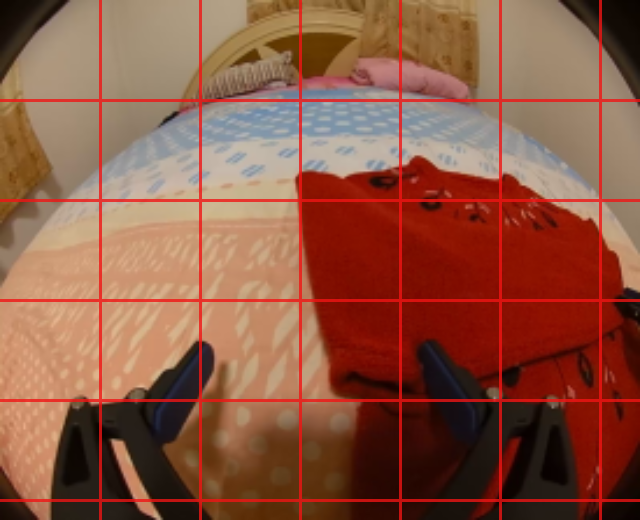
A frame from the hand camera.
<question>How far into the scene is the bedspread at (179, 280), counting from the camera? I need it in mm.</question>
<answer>About 164 millimeters</answer>
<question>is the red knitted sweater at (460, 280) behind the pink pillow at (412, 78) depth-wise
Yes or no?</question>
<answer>No</answer>
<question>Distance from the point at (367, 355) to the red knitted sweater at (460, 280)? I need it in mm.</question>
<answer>About 71 millimeters</answer>
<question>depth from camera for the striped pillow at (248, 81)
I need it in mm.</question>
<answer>About 969 millimeters</answer>
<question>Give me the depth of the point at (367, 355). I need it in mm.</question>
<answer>About 103 millimeters</answer>
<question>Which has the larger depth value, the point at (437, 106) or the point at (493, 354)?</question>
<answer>The point at (437, 106)</answer>
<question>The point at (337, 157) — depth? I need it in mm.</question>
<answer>About 271 millimeters</answer>
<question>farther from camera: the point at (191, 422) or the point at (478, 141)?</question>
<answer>The point at (478, 141)</answer>
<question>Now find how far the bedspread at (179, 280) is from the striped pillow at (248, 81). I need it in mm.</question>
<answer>About 1332 millimeters</answer>
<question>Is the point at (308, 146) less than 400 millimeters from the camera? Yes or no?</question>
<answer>Yes</answer>
